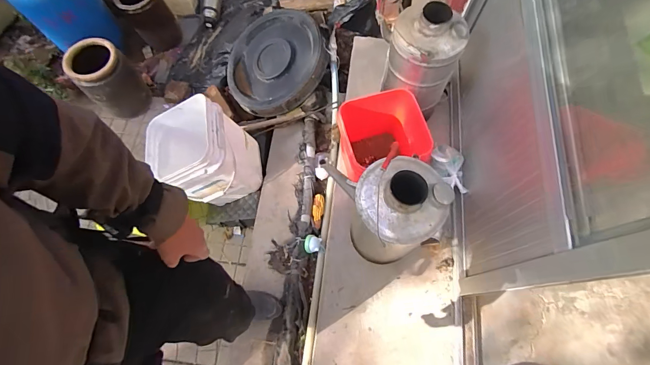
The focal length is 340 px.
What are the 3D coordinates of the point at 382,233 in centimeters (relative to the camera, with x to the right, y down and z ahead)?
(13.2, 11.8, 77.2)

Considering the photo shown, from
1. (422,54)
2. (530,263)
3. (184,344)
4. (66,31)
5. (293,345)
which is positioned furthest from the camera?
(66,31)

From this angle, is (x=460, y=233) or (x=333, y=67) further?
(x=333, y=67)

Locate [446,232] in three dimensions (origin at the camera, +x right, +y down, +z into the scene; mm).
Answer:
(399, 165, 1105)

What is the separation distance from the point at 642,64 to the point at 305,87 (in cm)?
140.0

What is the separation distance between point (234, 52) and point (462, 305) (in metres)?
1.475

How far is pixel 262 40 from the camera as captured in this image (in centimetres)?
157.0

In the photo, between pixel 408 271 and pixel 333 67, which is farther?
pixel 333 67

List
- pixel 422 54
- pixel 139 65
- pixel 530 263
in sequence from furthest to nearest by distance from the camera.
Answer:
pixel 139 65, pixel 422 54, pixel 530 263

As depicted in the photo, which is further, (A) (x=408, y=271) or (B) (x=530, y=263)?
(A) (x=408, y=271)

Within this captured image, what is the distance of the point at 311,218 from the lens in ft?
4.278

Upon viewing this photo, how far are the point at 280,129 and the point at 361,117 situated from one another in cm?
48.0

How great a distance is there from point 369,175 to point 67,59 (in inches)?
55.85

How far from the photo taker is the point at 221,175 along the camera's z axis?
1.219m

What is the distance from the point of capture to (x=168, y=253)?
0.553m

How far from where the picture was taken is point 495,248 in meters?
0.853

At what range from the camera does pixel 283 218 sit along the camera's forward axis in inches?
52.65

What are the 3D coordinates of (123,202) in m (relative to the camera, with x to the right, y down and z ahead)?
(-0.278, 0.028, 0.464)

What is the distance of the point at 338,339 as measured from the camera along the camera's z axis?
1.037 meters

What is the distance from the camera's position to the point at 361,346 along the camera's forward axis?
3.344 feet

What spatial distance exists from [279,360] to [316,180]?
0.657 meters

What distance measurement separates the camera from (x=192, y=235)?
60.6cm

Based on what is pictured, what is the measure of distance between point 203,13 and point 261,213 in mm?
1212
